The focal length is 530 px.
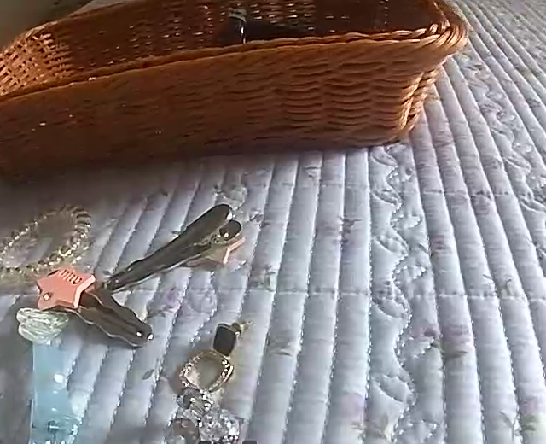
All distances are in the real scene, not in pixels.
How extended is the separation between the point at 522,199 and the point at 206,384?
0.152 meters

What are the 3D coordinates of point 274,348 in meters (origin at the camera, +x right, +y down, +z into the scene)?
(0.001, 0.039, 0.159)

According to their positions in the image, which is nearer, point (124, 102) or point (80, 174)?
point (124, 102)

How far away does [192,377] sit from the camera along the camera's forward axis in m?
0.154

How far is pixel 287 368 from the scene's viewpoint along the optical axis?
15.1 cm

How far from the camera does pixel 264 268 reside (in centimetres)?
19.0

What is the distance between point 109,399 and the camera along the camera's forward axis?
151mm

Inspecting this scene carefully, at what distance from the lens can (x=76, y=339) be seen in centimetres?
17.4

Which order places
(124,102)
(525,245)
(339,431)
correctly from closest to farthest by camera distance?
(339,431) → (525,245) → (124,102)

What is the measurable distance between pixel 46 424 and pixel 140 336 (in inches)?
1.71

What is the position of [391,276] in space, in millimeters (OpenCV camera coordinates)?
(41, 18, 179)

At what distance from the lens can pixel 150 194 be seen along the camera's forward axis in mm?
244

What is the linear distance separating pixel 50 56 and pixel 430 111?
0.275 m

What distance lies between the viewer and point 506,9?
1.600 ft

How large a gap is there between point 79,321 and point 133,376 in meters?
0.039

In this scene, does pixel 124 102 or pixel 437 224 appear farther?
pixel 124 102

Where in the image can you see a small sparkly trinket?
(221, 429)

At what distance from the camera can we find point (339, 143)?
0.842 feet

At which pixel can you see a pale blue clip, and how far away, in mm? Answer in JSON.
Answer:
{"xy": [50, 403], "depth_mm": 150}
